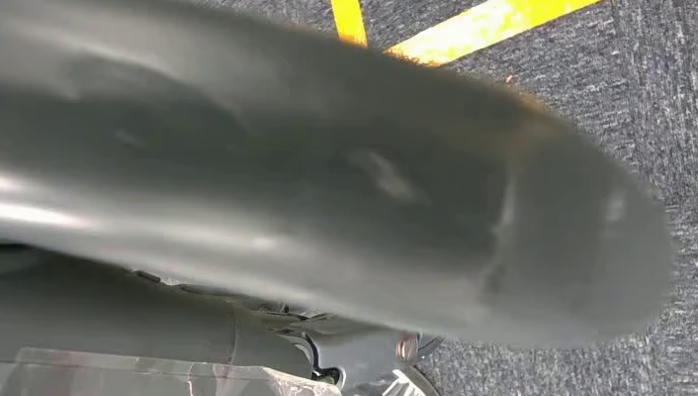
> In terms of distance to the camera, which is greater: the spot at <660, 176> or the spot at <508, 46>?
The spot at <508, 46>.
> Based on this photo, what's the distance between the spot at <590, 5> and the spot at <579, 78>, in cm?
8.3 cm.
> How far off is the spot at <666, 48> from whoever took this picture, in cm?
46.3 cm.
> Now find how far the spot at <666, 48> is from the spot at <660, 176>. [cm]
14.2 cm.
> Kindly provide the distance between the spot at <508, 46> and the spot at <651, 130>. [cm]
20.3 cm.
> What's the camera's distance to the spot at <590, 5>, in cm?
50.3 cm.
